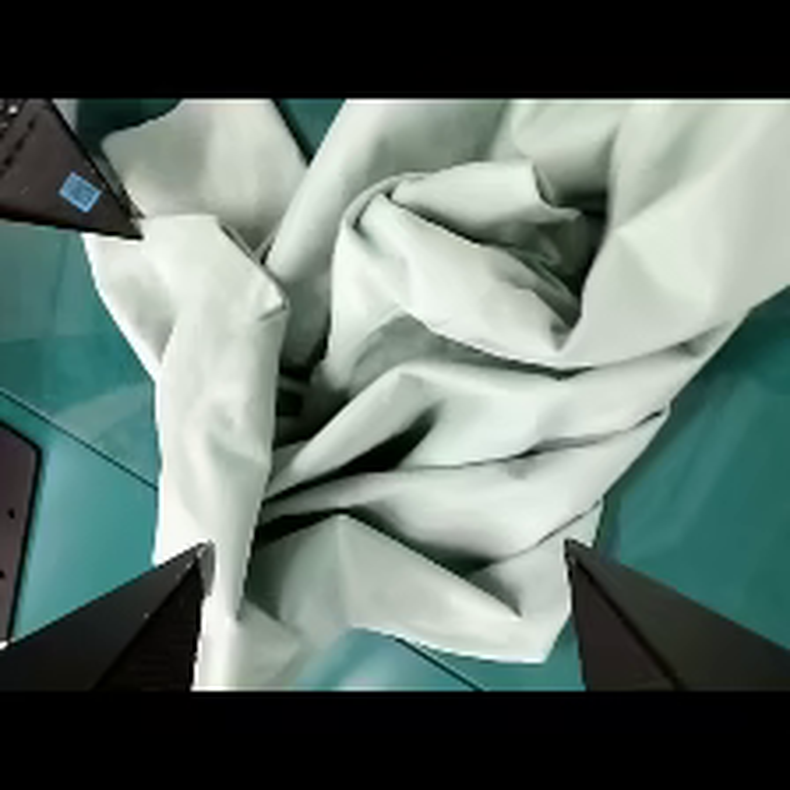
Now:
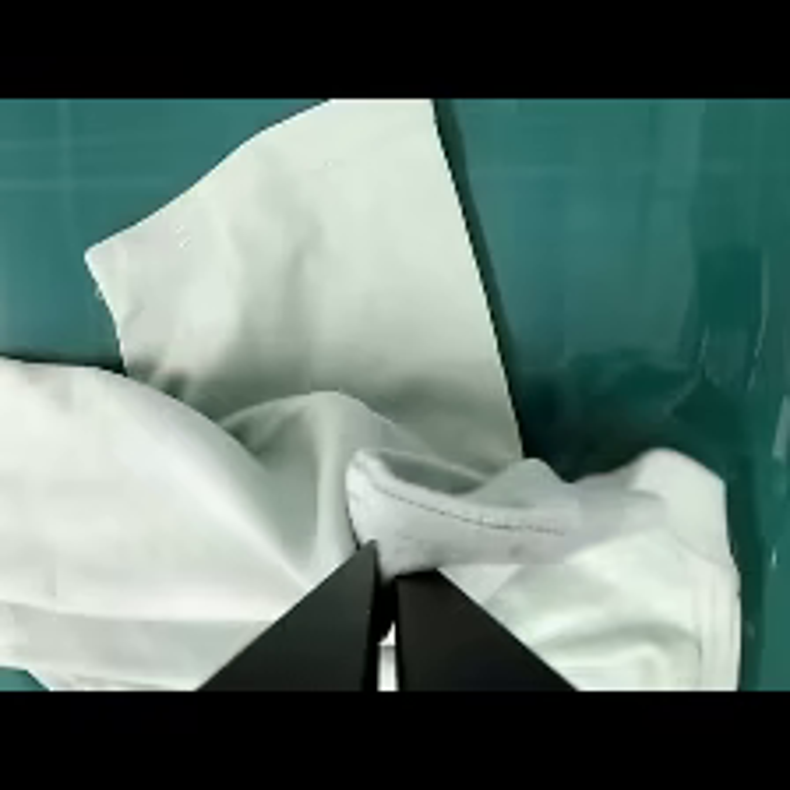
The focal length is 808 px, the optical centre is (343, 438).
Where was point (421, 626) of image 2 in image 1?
on the gripper
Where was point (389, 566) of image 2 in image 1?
moved
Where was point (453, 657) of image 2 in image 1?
on the gripper
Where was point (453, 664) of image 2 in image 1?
on the gripper
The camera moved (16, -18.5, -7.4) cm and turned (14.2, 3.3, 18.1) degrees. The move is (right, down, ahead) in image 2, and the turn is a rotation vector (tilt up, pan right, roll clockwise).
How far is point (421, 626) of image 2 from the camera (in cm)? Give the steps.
Match in image 1: it moves with the camera, so can't triangulate
Depth by eye ≈ 12.5 cm
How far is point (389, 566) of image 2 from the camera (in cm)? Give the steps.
Match in image 1: it moved, so can't triangulate
Depth by eye ≈ 15.0 cm
